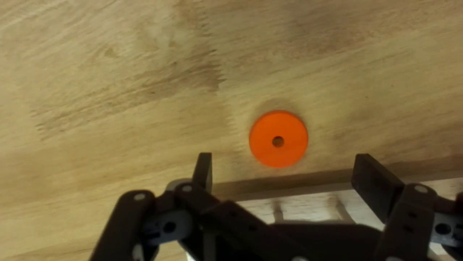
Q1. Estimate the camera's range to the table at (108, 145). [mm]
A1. ~185 mm.

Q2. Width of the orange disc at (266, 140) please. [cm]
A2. ~3.8 cm.

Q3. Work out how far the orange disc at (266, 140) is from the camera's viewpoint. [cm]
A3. ~17.1 cm.

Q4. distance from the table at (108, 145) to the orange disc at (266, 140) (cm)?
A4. ~10.9 cm.

